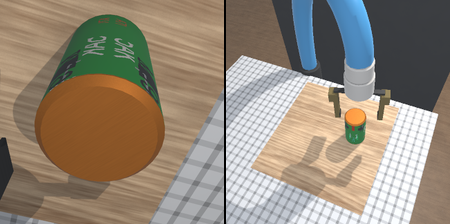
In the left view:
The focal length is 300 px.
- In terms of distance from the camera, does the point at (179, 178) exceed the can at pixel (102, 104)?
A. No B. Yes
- B. Yes
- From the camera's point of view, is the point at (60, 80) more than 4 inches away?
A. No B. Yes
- B. Yes
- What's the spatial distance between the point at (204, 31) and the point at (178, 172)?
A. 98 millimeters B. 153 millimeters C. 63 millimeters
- B. 153 millimeters
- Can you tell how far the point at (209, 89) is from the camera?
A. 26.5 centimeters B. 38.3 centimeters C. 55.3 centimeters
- A. 26.5 centimeters
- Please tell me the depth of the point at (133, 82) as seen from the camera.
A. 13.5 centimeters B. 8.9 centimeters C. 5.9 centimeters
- A. 13.5 centimeters
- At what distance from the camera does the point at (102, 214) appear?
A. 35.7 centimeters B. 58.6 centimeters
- A. 35.7 centimeters
